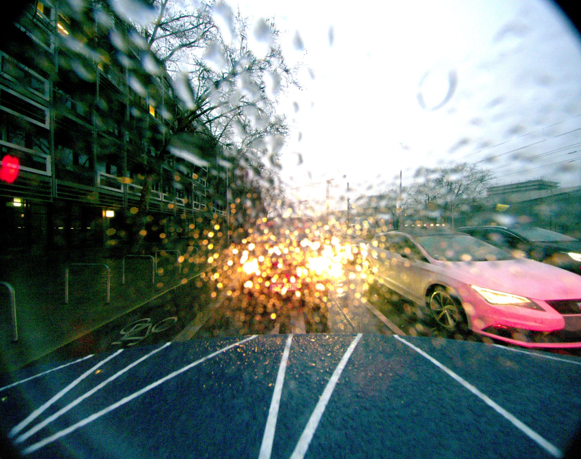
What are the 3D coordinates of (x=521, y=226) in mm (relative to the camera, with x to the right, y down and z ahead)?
(41014, -989, 36472)

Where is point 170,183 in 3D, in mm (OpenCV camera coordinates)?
(-14753, -5843, 24832)

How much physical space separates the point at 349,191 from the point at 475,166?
50.5m

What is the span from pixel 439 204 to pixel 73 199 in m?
66.1

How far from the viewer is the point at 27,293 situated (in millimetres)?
5454

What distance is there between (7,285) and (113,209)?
517 inches

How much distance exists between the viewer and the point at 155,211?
2174cm

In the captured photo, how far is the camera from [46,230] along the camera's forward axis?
1465 cm

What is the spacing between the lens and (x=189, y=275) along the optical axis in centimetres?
794

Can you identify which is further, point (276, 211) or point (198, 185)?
point (276, 211)

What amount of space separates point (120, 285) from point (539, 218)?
53.7 meters

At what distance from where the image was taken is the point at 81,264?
9.62 m

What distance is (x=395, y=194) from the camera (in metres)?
70.4

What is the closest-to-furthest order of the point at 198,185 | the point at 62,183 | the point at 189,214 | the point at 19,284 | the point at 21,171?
the point at 19,284
the point at 21,171
the point at 62,183
the point at 189,214
the point at 198,185

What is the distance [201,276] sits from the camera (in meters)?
7.75

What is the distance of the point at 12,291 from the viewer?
218 inches

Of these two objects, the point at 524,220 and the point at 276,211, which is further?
the point at 276,211

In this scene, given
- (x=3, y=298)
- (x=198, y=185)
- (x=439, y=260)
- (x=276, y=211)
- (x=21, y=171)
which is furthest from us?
(x=276, y=211)

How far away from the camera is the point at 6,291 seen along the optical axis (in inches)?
220

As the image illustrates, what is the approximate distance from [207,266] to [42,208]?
1509cm

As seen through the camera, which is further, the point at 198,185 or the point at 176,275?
the point at 198,185

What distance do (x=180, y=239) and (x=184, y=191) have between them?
21.0 ft

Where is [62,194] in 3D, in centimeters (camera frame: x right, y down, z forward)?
(-1309, -213, 1167)
